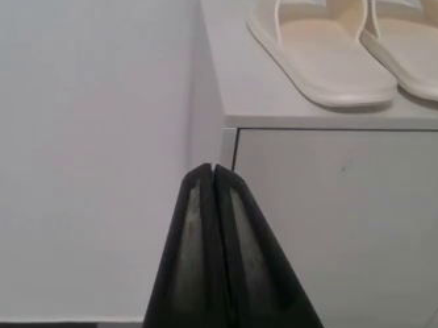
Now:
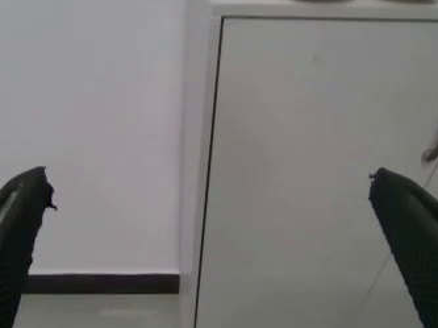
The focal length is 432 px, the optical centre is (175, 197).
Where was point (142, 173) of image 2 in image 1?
[143, 229]
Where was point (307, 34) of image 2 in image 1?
[336, 146]
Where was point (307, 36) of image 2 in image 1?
[336, 147]
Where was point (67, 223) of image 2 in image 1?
[63, 275]
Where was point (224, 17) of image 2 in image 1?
[240, 128]
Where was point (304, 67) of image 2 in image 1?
[331, 177]
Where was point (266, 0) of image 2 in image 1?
[290, 110]
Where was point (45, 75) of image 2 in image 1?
[39, 132]
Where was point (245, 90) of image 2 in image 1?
[262, 200]
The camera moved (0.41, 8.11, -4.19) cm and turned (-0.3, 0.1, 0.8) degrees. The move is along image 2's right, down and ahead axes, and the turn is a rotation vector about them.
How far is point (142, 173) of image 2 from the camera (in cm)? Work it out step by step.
Same point in image 1: (143, 229)
Lens distortion: small
Without the rotation = (143, 229) rotated by (0.3, -0.1, -0.8) degrees = (143, 227)
Disparity in y = 227 - 173 = 54 px
Pixels from centre = 227 - 197 = 30 px
Depth = (focal length * move down - pixels from centre * move ahead) / disparity = (432 * 8.11 - 30 * (-4.19)) / 54 = (3503.52 - (-125.7)) / 54 = 3629.22 / 54 = 67.2 cm
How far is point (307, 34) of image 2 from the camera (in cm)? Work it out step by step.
Same point in image 1: (336, 146)
Lens distortion: small
Without the rotation = (336, 146) rotated by (0.3, -0.1, -0.8) degrees = (335, 142)
Disparity in y = 142 - 34 = 108 px
Pixels from centre = 142 - 197 = -55 px
Depth = (focal length * move down - pixels from centre * move ahead) / disparity = (432 * 8.11 - (-55) * (-4.19)) / 108 = (3503.52 - 230.45) / 108 = 3273.07 / 108 = 30.3 cm
